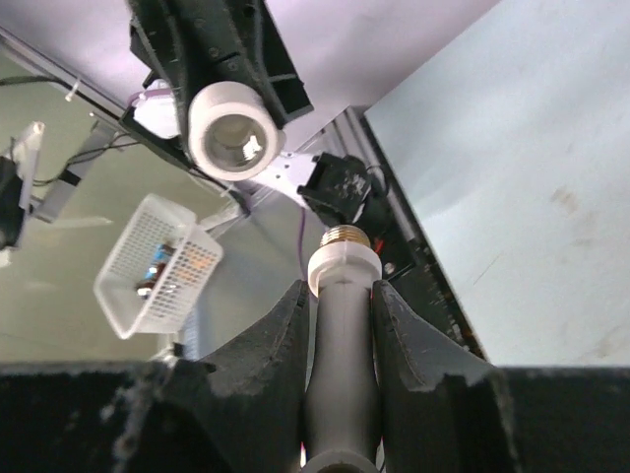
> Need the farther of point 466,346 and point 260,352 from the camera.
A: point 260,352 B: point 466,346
B
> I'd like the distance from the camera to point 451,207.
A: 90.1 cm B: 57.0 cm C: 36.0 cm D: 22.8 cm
B
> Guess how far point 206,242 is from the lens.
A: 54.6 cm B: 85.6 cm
B
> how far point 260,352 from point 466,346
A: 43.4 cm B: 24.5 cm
A
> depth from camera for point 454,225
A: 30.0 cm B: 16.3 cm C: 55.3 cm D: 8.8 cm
C
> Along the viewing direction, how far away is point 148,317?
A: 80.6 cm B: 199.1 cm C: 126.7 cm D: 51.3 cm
A
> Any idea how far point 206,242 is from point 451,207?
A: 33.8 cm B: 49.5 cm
B
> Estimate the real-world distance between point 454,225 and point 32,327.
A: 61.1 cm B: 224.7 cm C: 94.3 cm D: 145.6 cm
D
